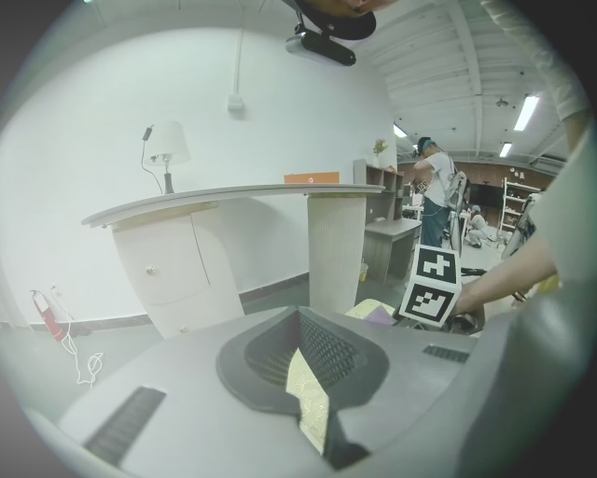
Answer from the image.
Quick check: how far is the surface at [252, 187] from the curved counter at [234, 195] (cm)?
Best guess: 4.8 centimetres.
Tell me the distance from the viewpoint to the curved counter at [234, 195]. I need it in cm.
Its depth is about 32.0 centimetres.
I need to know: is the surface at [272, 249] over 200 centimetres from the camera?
no
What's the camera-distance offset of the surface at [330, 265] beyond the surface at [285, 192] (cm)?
My estimate is 26.0 centimetres.
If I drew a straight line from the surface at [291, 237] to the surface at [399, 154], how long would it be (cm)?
Around 553.4 centimetres, point to point.
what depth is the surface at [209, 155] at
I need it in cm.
I'd estimate 66.5 centimetres.
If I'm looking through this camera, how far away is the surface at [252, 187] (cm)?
Close to 33.1 centimetres.
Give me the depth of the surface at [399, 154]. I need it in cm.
Roughly 391.3 centimetres from the viewpoint.
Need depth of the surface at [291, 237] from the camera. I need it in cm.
About 103.4 centimetres from the camera.
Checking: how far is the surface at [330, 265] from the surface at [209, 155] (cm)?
Just about 89.8 centimetres.
